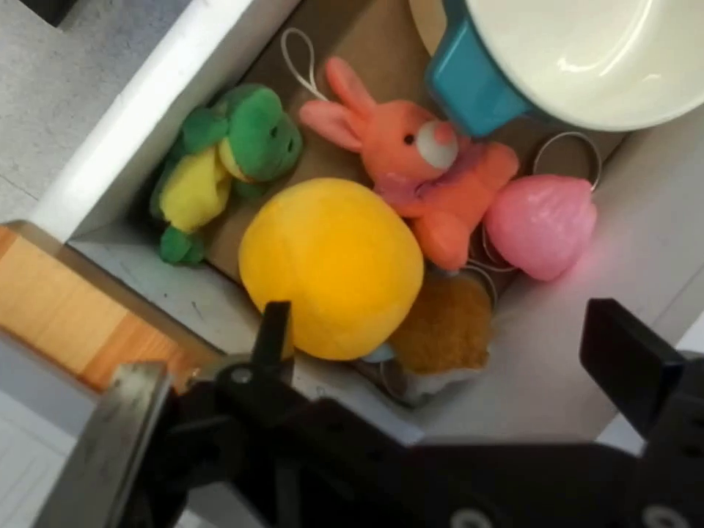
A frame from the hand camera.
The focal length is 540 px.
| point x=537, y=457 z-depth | 3.4 inches |
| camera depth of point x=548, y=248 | 7.8 inches |
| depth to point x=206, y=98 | 6.7 inches |
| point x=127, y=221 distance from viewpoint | 7.3 inches |
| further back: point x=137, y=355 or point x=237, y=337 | Point x=237, y=337 |
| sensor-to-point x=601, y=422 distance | 6.0 inches |
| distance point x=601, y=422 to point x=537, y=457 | 3.1 inches |
